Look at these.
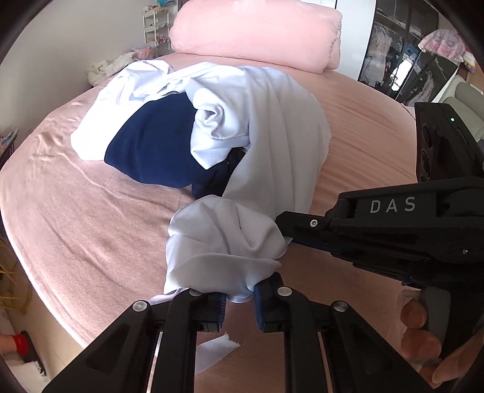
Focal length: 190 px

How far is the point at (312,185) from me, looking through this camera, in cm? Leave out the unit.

16.1

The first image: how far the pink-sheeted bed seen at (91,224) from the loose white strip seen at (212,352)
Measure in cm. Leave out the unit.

15.5

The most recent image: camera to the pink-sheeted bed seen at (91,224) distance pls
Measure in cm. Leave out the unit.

14.0

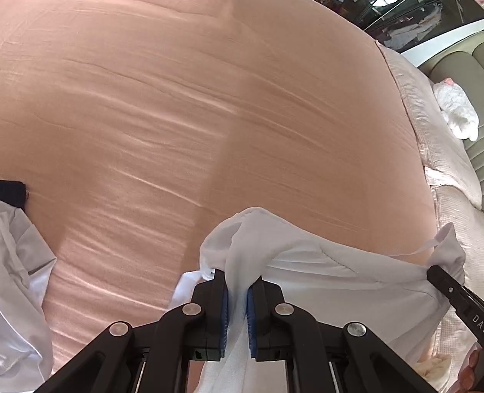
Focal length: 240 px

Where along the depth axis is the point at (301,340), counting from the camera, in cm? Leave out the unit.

6.1

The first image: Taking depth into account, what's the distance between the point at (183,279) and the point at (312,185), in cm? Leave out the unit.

13.4

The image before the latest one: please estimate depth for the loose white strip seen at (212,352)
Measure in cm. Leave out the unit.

9.3

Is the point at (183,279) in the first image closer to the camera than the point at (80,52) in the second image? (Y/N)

Y.

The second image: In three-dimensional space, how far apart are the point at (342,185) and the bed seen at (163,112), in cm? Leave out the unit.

26.4

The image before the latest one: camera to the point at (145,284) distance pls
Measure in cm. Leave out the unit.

11.7

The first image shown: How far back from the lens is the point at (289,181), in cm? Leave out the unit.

14.2

